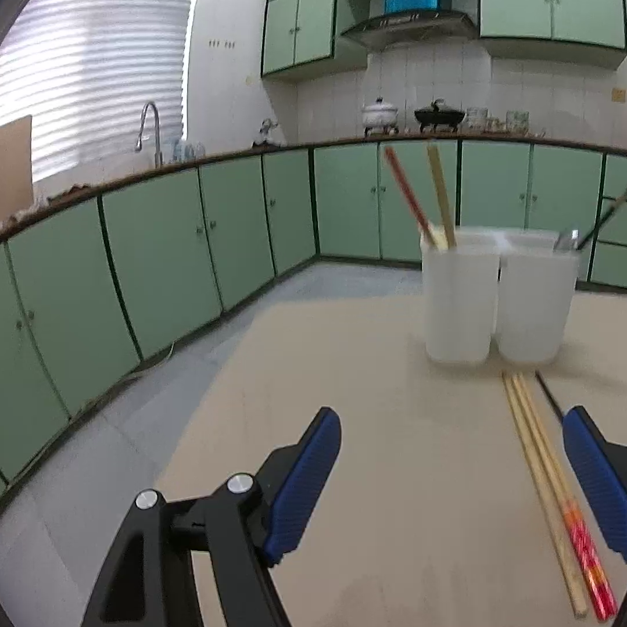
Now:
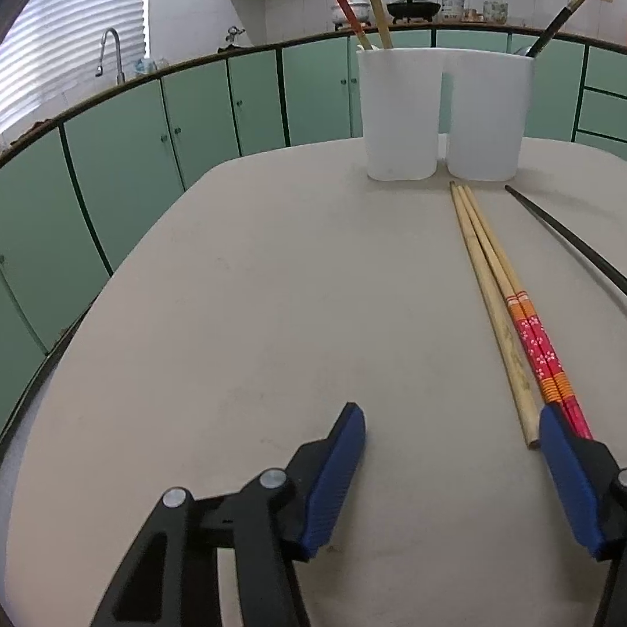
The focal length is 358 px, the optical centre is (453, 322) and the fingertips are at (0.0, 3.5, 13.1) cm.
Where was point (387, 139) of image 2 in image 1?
[447, 326]
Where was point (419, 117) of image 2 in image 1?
[476, 308]
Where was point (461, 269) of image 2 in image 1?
[518, 474]
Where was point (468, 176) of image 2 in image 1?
[517, 358]
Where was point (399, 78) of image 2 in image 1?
[460, 275]
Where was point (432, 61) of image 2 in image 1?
[490, 261]
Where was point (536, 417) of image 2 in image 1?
[583, 600]
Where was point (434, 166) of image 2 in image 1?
[488, 347]
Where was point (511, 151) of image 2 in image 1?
[556, 337]
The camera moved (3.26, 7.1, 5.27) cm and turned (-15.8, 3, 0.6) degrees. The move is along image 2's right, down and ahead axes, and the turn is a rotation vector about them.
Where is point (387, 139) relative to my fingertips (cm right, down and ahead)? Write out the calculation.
Match in image 1: (447, 326)
Lens distortion: too large to triangulate
Depth by eye ≈ 27.4 cm
Right of the camera ≈ -5.6 cm
Down from the camera ≈ -15.7 cm
Offset = (right, down, depth) - fingertips = (-5.6, -15.7, 27.4) - (0.0, 3.5, 13.1) = (-5.6, -19.2, 14.3) cm
Is that point where the fingertips would close? no
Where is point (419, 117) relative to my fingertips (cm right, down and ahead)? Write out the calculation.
Match in image 1: (476, 308)
Lens distortion: too large to triangulate
Depth by eye ≈ 26.4 cm
Right of the camera ≈ -2.8 cm
Down from the camera ≈ -17.2 cm
Offset = (right, down, depth) - fingertips = (-2.8, -17.2, 26.4) - (0.0, 3.5, 13.1) = (-2.8, -20.7, 13.3) cm
Is that point where the fingertips would close? no
